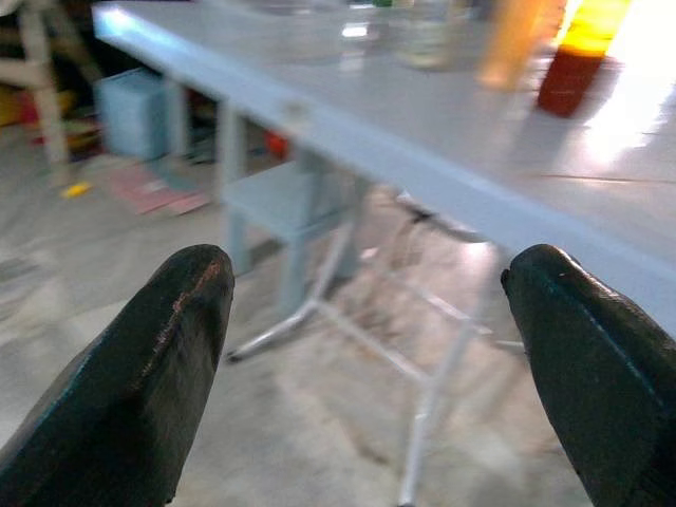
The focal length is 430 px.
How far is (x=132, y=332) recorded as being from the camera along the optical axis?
65 millimetres

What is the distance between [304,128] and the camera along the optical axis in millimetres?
423

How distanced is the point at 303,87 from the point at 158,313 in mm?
393

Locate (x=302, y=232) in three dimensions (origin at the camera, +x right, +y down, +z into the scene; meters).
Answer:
(-0.078, -0.034, 0.963)

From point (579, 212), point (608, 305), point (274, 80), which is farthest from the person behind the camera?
point (274, 80)

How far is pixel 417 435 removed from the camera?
0.83 metres

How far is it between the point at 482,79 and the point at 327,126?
0.805ft

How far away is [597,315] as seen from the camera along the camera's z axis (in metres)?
0.07

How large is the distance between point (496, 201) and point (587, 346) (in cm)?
26.6

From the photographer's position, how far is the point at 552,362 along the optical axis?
0.272ft

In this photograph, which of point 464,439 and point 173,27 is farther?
point 464,439

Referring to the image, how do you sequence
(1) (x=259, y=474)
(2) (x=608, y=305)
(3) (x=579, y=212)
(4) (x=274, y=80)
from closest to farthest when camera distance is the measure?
(2) (x=608, y=305)
(3) (x=579, y=212)
(4) (x=274, y=80)
(1) (x=259, y=474)

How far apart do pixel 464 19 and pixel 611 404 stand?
525 mm

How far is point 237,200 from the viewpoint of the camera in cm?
104.0

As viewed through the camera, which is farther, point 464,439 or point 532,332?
point 464,439

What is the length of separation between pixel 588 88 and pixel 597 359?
1.507ft

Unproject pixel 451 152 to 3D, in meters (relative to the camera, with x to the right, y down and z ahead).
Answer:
(0.093, -0.078, 0.349)

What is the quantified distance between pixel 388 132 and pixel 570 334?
1.026 feet

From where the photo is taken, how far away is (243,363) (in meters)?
1.01

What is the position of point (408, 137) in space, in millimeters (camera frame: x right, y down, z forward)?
(60, -93, 361)

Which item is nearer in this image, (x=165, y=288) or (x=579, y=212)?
(x=165, y=288)

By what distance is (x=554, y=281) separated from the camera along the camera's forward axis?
0.08m

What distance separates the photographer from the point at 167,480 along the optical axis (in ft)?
0.23
